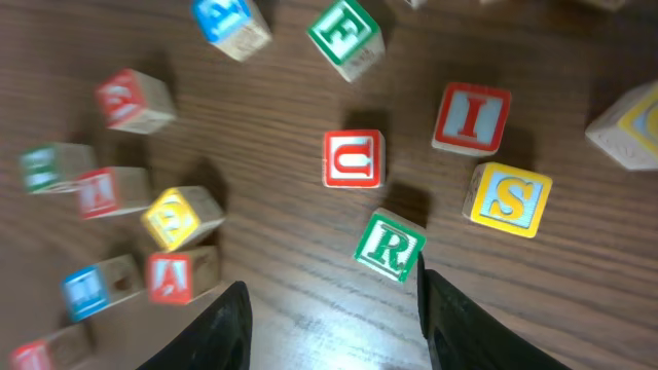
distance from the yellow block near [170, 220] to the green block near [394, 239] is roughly 136 millimetres
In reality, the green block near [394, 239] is 29 millimetres wide.
